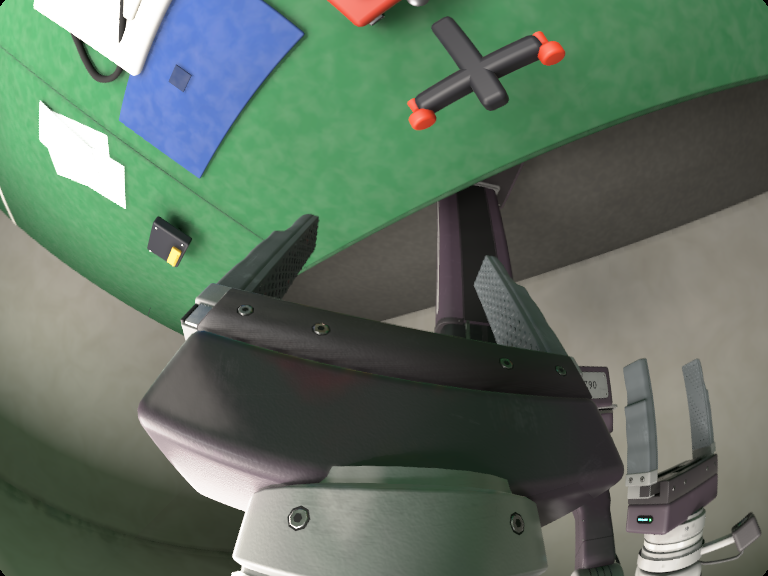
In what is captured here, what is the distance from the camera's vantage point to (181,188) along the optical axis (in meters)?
0.661

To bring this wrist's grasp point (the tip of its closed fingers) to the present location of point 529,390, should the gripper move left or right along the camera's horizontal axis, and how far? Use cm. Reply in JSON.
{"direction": "right", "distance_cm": 2.7}

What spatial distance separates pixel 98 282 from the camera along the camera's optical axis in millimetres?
1400

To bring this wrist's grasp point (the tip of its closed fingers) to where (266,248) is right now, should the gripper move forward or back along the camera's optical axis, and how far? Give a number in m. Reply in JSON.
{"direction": "back", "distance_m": 0.063}

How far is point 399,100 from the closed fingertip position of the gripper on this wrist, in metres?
0.412

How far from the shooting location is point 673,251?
1209 millimetres

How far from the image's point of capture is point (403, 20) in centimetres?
31.4

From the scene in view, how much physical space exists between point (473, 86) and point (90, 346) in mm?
3462

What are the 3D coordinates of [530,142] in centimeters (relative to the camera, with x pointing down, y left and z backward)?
(-29.0, -29.2, -46.9)

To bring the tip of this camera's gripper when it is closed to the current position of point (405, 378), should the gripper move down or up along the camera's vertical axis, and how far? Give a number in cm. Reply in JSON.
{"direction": "down", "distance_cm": 4.4}

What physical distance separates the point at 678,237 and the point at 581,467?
232.2 cm

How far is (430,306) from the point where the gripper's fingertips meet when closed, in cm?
237.0

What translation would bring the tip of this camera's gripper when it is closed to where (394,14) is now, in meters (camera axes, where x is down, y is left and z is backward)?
(-0.407, -0.006, -0.122)

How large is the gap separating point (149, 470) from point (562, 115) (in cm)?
378.2

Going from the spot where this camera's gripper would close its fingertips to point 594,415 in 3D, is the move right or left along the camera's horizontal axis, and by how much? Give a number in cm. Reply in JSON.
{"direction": "right", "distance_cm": 4.6}

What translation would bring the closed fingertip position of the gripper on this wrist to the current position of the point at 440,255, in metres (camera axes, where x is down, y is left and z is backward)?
(-0.081, -0.171, -0.724)

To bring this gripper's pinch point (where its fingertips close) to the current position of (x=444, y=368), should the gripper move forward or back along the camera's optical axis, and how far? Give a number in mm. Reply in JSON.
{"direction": "back", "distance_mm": 117}

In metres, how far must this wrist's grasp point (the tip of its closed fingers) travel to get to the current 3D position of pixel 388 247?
1.744

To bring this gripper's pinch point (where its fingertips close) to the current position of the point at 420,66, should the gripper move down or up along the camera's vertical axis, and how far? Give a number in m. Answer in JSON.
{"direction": "up", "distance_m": 0.352}

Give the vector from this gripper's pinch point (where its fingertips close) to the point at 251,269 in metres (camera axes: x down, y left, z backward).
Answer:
(0.017, 0.062, 0.080)
